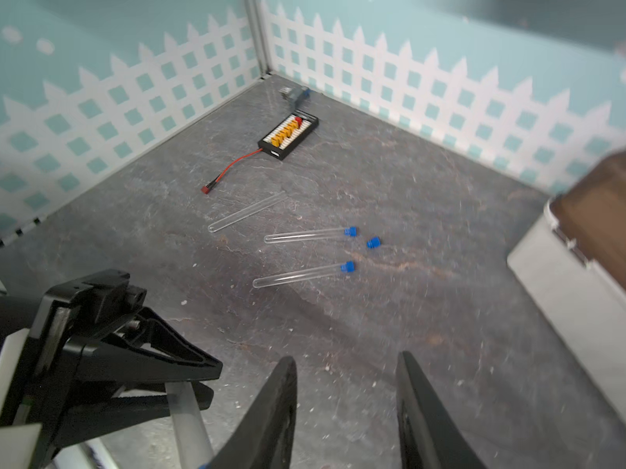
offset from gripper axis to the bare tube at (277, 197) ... left 13.2 centimeters; down 9.3 centimeters
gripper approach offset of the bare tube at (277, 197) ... 41.9 centimeters
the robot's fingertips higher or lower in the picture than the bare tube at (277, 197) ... lower
